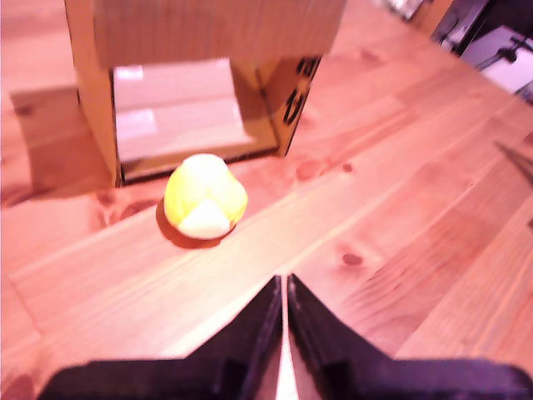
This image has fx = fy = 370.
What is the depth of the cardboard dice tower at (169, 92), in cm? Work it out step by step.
Real span ~ 18.1 cm
Edges: (79, 92), (308, 92)
Span in pixels = 308 - 79 = 229 px
Depth = focal length * real span / span in pixels = 370 * 18.1 / 229 = 29.2 cm
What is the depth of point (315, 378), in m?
0.08
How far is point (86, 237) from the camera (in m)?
0.25
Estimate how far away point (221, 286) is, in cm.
25.4
